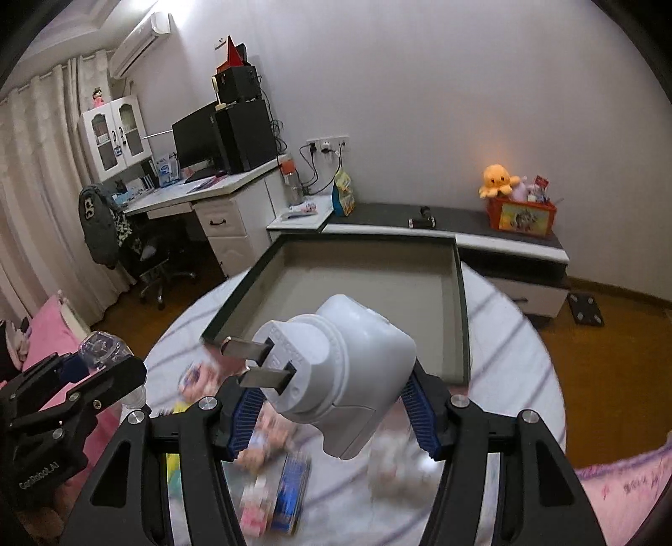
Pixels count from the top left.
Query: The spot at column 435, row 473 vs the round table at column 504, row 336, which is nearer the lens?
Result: The spot at column 435, row 473, it seems.
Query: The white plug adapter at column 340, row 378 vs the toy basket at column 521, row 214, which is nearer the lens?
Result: The white plug adapter, it seems.
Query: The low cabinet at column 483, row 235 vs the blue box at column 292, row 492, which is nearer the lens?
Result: The blue box, it seems.
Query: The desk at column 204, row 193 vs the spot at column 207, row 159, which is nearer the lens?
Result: The desk at column 204, row 193, it seems.
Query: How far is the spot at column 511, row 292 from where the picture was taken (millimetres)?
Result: Close to 979 mm.
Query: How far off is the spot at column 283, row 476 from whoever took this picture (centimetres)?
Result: It's 18.1 cm away.
